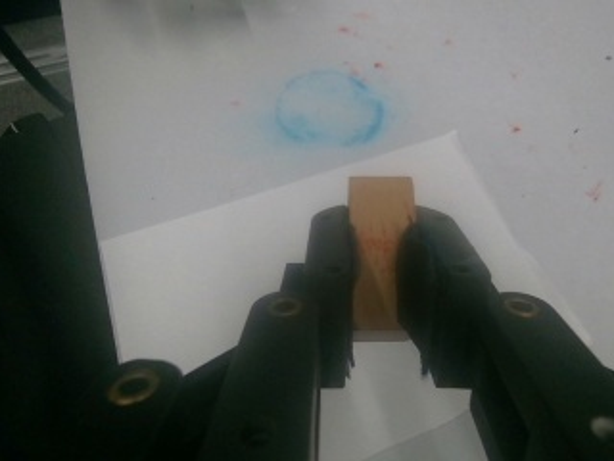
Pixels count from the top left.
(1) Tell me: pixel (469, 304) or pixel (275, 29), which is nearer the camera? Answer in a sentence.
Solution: Pixel (469, 304) is the nearer one.
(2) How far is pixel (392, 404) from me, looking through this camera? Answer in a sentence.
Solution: The depth is 13.4 centimetres.
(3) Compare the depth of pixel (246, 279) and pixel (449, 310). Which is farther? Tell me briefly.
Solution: Pixel (246, 279), I'd say.
